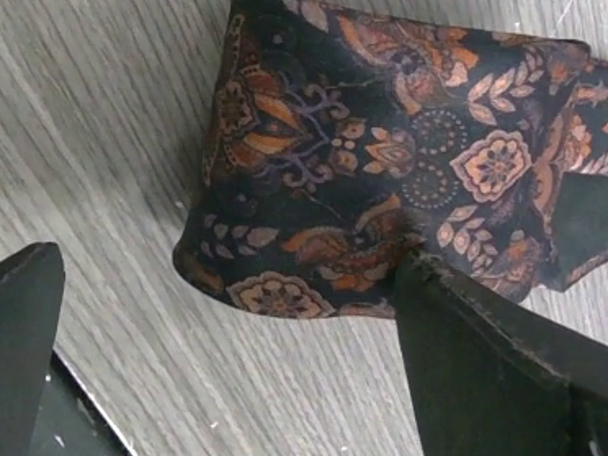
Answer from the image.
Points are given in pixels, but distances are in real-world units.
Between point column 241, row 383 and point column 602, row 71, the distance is 0.14 m.
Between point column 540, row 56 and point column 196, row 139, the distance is 0.08 m.
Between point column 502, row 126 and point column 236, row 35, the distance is 0.06 m.
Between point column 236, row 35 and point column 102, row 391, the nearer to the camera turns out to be point column 236, row 35.
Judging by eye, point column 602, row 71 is 0.21 m from the camera.
